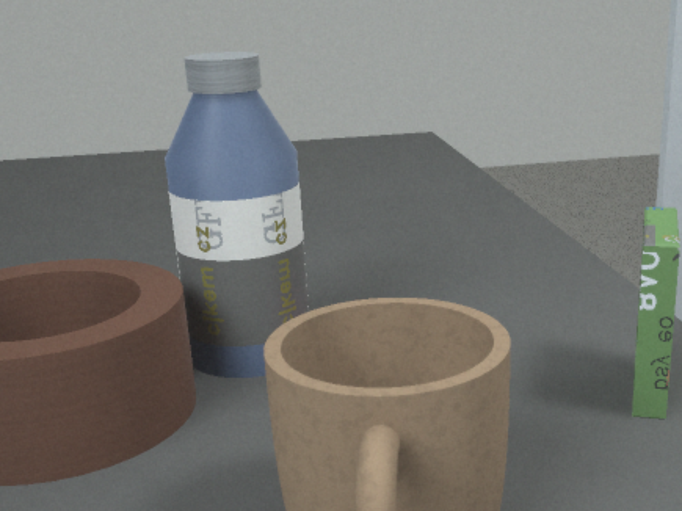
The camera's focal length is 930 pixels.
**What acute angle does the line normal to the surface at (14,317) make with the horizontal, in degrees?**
0°

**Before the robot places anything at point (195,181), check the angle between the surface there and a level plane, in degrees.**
90°

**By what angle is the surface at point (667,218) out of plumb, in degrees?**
89°

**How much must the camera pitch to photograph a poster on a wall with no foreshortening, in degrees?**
18°

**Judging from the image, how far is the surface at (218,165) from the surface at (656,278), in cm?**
17.5cm

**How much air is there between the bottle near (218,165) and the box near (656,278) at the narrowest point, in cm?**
14.5cm

